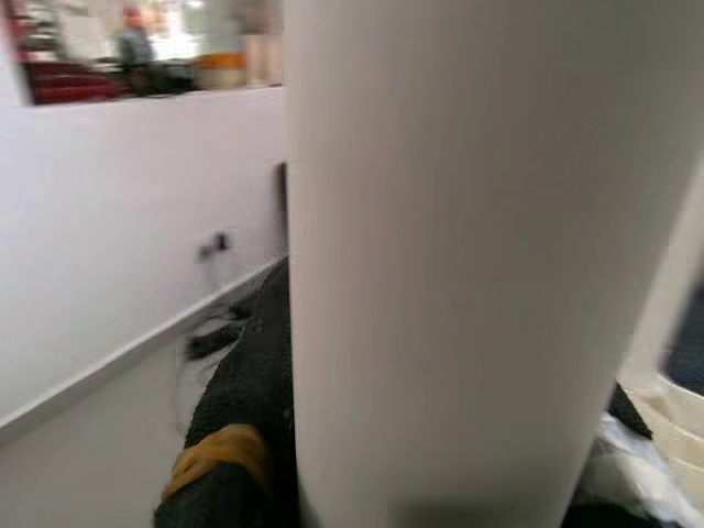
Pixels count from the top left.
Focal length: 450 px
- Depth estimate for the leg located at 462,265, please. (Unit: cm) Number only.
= 6.8
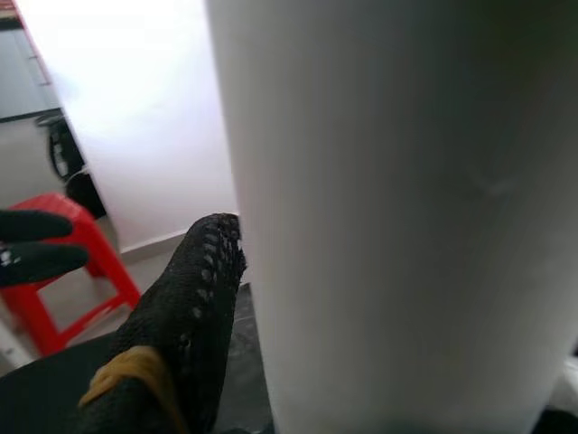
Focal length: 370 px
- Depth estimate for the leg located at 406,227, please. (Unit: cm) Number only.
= 4.9
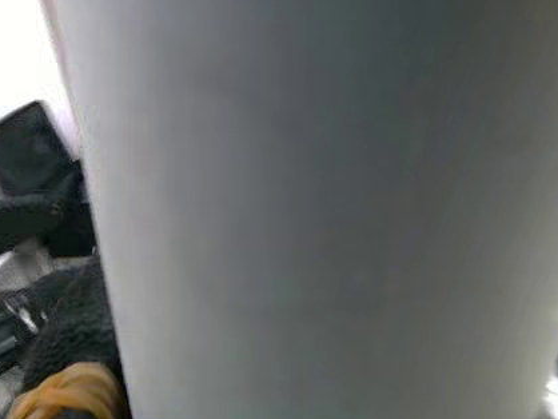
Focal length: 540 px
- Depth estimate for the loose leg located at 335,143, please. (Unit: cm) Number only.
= 6.3
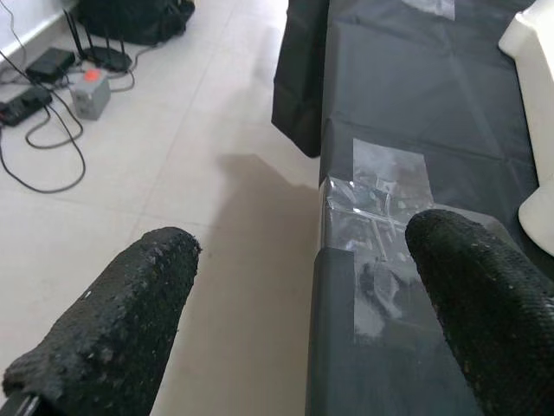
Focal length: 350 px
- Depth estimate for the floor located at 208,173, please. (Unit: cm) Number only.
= 118.3
